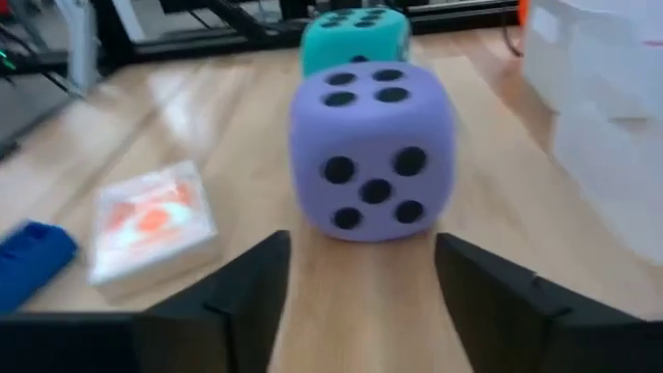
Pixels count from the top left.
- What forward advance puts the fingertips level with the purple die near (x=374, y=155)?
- 0.056 m.
